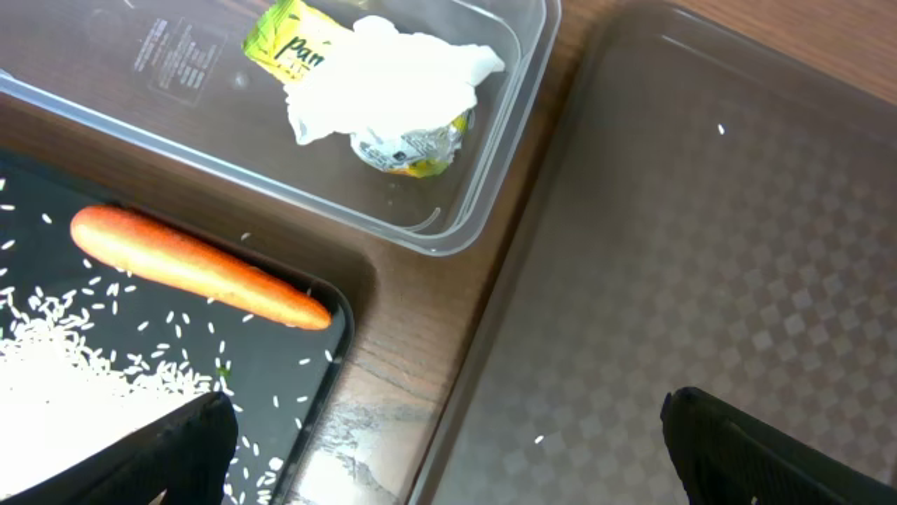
(1) To pick up the carrot at pixel [132, 243], how wide is it across, in centimeters? Number only.
Solution: 2.6
(2) Work out how far the black tray at pixel [266, 348] is from the camera's viewpoint. I need it in centimeters. Number only.
Solution: 25.6
(3) What is the maximum extent of the carrot at pixel [132, 243], in centimeters? Number only.
Solution: 13.7
(4) Estimate depth: the carrot at pixel [132, 243]. I need it in centimeters. Number only.
Solution: 22.9
